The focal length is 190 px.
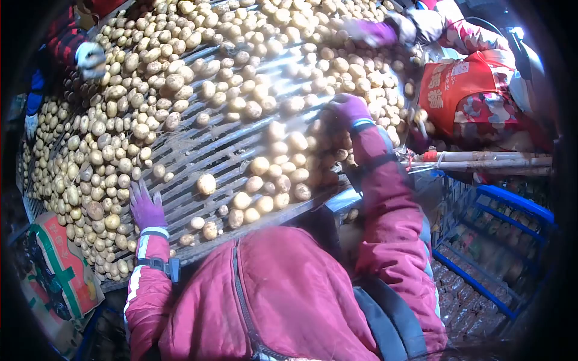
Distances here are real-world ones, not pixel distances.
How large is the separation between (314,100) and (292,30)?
9.18 inches

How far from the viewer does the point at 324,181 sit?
523 millimetres

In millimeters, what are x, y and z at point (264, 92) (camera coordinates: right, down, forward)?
(-51, -234, 438)

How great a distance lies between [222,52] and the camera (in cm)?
38.4

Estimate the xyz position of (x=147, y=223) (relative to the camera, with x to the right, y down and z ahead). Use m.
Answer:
(-0.371, 0.108, 0.393)

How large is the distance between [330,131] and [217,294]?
18.02 inches

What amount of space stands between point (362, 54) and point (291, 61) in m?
0.257

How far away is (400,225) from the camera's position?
25.5cm

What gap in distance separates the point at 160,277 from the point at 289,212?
375 mm

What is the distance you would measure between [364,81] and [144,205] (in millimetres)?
723

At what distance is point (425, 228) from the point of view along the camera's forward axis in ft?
0.821

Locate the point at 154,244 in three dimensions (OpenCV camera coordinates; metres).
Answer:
(-0.322, 0.152, 0.358)

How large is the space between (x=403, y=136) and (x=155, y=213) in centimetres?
82.1

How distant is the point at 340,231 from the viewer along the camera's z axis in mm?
587

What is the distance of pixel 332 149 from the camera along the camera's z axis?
513mm

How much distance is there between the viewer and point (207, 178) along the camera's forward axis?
44.4 centimetres

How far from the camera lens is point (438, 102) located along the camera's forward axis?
1.346ft

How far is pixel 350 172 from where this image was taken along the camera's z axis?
16.00 inches
